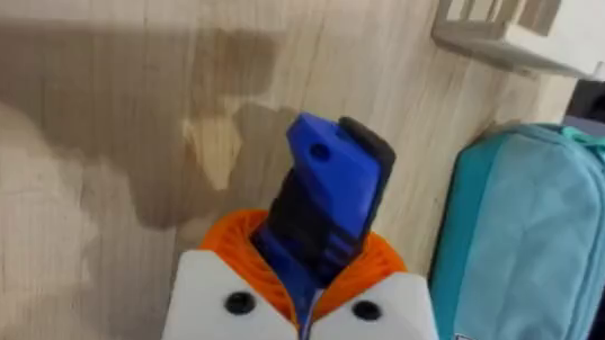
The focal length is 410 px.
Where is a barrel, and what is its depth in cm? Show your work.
Location: (320, 191)
Opposite edges: (269, 210), (363, 244)
Apparent size = √((363 − 269)² + (244 − 210)²) = 100 px
Actual size ≈ 4.1 cm
Depth = focal length × actual size / apparent size = 410 × 4.1 / 100 = 16.8 cm
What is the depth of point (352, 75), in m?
0.24
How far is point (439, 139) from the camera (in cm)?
28.9
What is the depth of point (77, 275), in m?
0.21
